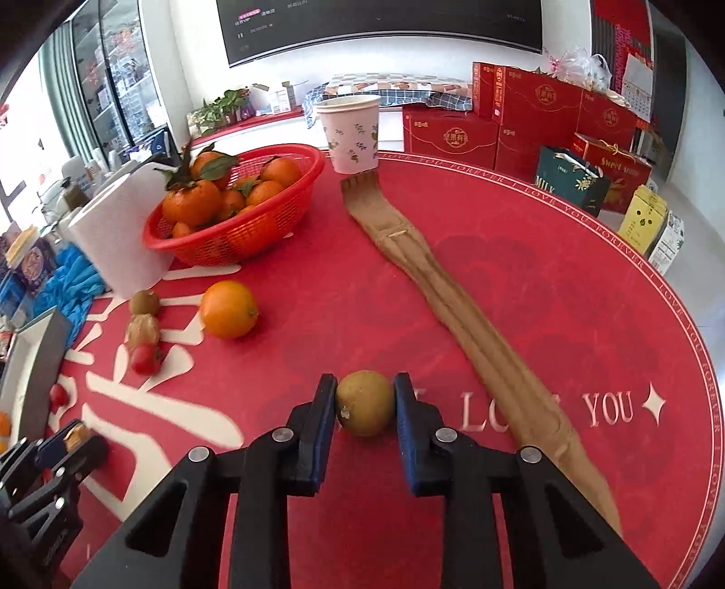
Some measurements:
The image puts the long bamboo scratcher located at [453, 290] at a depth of 15 centimetres.
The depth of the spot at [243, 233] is 17 centimetres.
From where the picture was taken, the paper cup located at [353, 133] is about 24 centimetres away.
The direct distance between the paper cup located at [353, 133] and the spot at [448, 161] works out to 12 centimetres.
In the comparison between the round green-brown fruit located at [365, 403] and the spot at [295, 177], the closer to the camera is the round green-brown fruit located at [365, 403].
